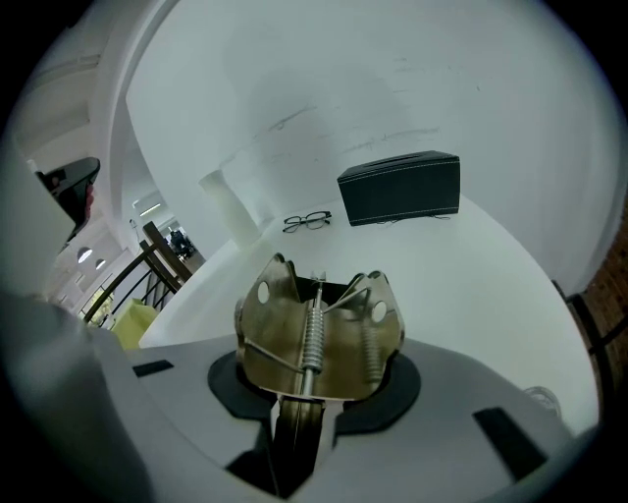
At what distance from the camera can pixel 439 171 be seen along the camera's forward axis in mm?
167

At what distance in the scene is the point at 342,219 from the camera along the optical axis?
0.322 meters

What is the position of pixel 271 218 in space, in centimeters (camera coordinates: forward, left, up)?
(56.3, 17.7, 12.3)

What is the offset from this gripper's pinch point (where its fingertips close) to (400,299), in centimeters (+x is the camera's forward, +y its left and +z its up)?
(2.9, -9.3, 0.2)

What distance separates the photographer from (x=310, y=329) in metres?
0.088

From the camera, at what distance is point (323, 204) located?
1.517ft

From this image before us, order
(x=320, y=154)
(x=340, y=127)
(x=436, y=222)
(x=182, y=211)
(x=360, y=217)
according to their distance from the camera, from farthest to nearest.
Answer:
(x=182, y=211) > (x=320, y=154) > (x=340, y=127) > (x=360, y=217) > (x=436, y=222)

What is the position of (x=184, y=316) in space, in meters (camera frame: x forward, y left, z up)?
(0.245, 0.289, -0.148)

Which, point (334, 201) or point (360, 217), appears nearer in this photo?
point (360, 217)

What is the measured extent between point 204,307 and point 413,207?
43.5 centimetres

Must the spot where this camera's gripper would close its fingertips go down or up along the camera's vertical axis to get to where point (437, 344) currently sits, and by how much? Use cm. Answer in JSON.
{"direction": "down", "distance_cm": 2.4}

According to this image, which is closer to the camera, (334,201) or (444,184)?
(444,184)

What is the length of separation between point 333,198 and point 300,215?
11.6 centimetres

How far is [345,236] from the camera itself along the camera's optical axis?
0.872ft

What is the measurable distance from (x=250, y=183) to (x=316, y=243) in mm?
404

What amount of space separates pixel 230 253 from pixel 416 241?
1.594 ft

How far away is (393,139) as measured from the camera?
31.3 cm

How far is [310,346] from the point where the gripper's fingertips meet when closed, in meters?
0.030

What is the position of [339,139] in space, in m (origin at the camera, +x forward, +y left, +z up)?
(0.351, -0.062, 0.302)

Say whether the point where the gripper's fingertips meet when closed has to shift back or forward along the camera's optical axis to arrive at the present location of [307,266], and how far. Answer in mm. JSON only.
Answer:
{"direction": "forward", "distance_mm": 130}

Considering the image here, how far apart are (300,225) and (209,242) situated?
75.3cm

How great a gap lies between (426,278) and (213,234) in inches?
37.28

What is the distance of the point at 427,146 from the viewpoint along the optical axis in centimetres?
29.4

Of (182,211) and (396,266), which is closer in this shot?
(396,266)

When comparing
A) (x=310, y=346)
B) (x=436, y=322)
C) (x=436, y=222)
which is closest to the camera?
(x=310, y=346)

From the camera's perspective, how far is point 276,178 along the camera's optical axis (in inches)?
18.33

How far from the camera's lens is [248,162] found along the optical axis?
45.5 cm
